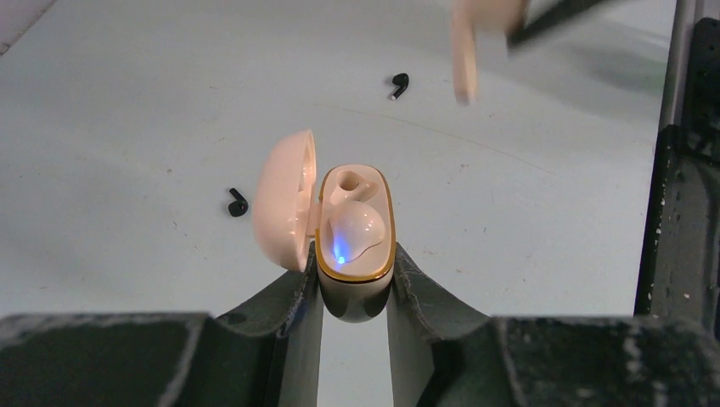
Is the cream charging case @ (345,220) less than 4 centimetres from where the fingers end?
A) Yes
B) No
B

